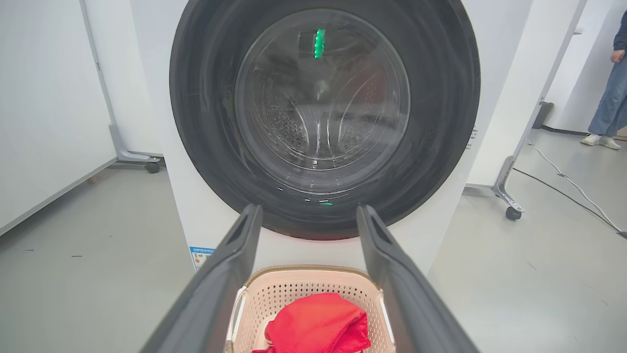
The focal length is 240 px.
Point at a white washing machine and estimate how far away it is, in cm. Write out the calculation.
Position in the image: (316, 93)
Opposite edges: (160, 136), (481, 136)
Apparent size = 481 - 160 = 321 px
Real size ~ 55.1 cm
Distance = focal length * real size / apparent size = 240 * 55.1 / 321 = 41.2 cm
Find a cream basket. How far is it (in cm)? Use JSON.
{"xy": [279, 285], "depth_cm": 50.8}
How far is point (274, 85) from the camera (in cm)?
40.1
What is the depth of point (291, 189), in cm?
45.4
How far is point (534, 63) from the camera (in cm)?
80.3
